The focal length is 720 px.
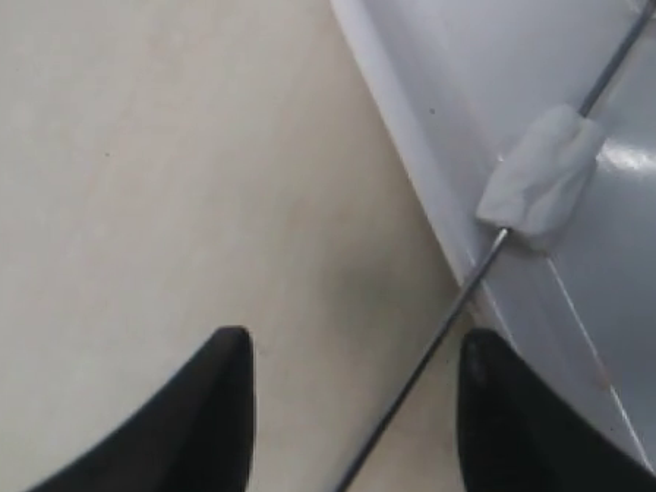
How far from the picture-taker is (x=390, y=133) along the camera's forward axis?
0.165 metres

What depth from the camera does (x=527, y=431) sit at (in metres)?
0.086

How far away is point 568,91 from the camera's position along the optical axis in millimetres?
157

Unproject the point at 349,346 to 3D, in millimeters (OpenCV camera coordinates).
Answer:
(5, 21, 156)

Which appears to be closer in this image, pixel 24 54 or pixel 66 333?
pixel 66 333

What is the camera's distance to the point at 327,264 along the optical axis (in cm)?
16.2

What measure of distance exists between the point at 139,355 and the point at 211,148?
0.051m

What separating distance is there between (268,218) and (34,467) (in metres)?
0.074

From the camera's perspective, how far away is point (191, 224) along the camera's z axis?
0.567 feet

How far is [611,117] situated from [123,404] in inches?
4.87

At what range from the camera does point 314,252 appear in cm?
16.4

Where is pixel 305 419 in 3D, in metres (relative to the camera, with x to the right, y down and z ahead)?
(-0.005, 0.036, 0.155)

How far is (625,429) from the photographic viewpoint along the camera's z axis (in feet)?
0.453

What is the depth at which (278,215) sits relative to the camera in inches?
6.62

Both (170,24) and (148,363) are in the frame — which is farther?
(170,24)

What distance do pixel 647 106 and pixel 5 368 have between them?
156mm

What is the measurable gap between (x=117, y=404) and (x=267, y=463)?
0.121ft

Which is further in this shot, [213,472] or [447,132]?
[447,132]

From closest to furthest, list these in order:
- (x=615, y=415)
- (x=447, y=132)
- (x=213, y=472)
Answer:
(x=213, y=472), (x=615, y=415), (x=447, y=132)

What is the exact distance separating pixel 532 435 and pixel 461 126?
88 mm

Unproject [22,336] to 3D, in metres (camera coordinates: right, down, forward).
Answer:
(-0.071, 0.021, 0.175)

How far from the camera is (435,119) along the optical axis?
0.161 meters

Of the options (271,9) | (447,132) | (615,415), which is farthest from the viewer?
(271,9)
